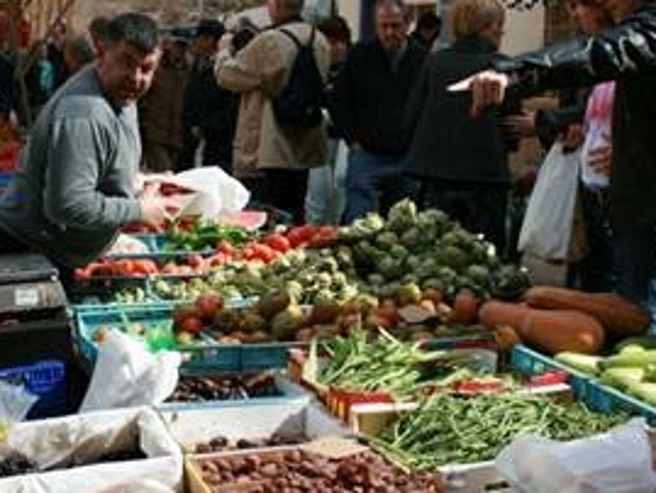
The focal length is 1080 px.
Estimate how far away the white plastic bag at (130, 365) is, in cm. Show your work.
Edge pixels: (79, 411), (181, 354)
Real span ≈ 39.8 cm
Span in the image = √((181 - 79)² + (411 - 354)²) = 117 px
Depth = focal length · real span / span in the image = 1080 · 39.8 / 117 = 367.4 cm
